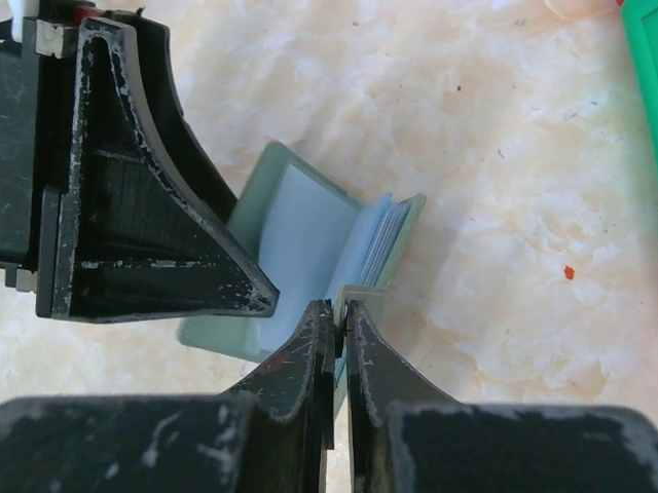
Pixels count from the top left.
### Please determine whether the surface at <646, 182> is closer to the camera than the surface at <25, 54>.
No

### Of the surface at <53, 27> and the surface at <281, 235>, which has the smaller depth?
The nearer one is the surface at <53, 27>.

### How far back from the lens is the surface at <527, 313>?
About 22.2 cm.

